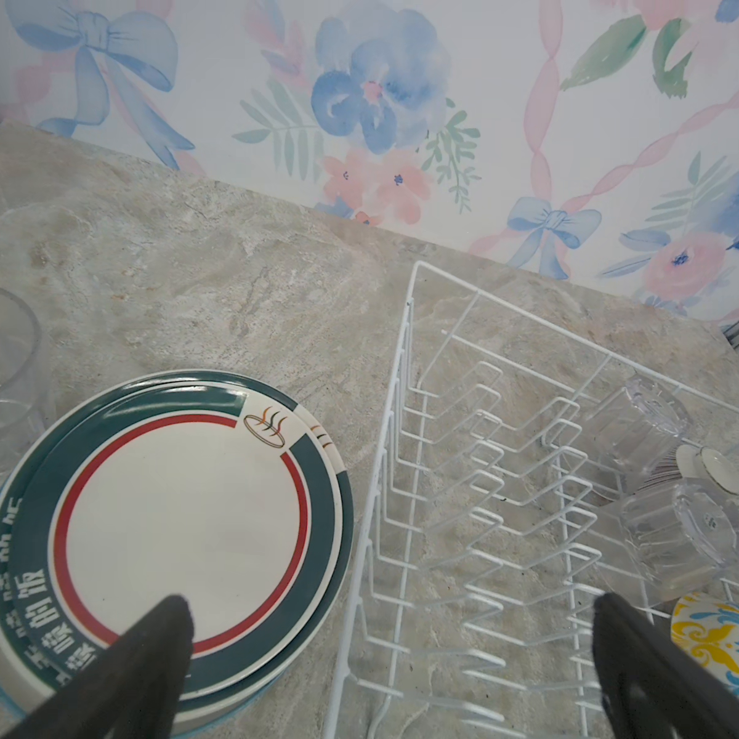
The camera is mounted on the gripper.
Would rotating the camera to the left push the dish rack at (491, 550) further from the centre of view? -> Yes
Hit the floral bowl at (737, 642) sideways toward the nearest side edge of the frame. Which way is that, left or right? -> Right
